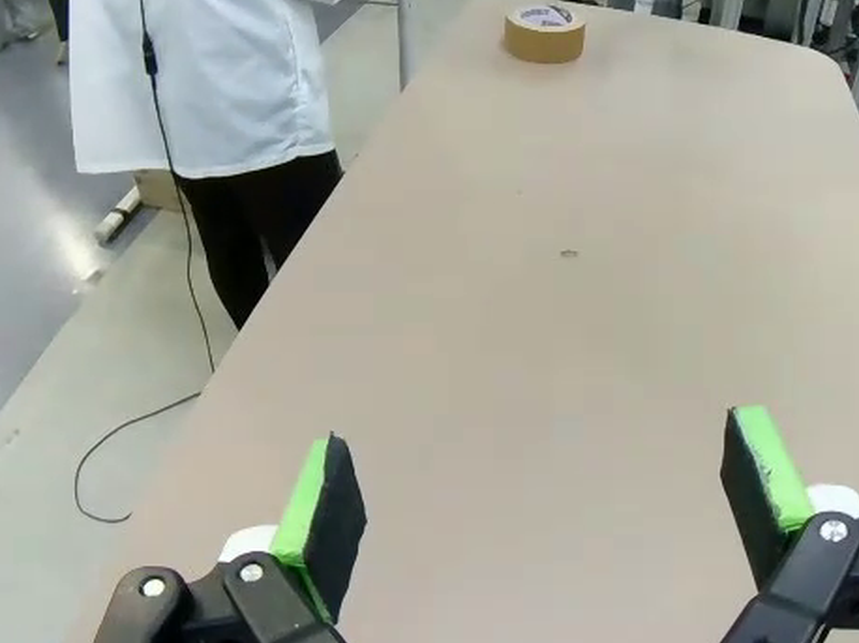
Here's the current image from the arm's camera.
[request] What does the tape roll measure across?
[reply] About 10.5 cm, judging by the image.
